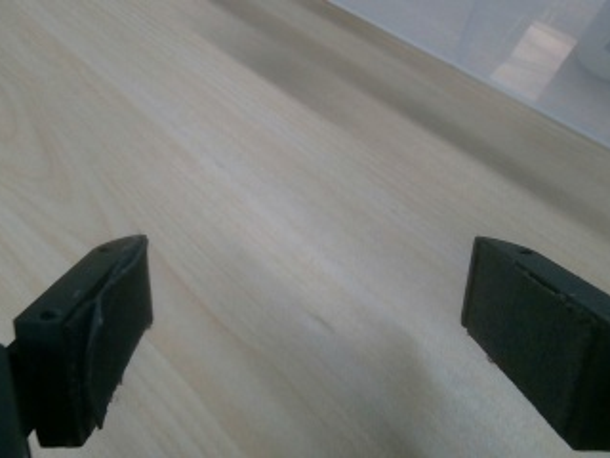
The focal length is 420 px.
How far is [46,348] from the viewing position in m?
0.057

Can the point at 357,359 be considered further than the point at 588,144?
No

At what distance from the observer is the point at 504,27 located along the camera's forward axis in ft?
0.642

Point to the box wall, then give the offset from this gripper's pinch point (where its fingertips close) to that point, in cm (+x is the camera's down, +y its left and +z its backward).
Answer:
(551, 65), offset (-7.6, -10.6, -7.2)

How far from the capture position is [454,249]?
14.4cm

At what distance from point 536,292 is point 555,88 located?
0.448 feet

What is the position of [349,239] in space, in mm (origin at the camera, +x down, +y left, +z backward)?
(4, -15, -144)

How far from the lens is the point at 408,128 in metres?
0.167

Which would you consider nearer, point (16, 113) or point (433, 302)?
point (433, 302)

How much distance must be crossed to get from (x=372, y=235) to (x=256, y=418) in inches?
2.74

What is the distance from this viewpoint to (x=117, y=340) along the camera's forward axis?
2.86 inches

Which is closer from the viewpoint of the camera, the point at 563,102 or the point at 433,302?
the point at 433,302

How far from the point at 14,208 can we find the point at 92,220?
32mm

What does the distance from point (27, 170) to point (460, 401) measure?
172 millimetres

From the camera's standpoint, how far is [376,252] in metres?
0.142

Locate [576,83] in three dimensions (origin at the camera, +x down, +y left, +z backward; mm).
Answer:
(-60, -111, -180)

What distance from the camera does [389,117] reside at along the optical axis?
0.170m

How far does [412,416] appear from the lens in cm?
11.9
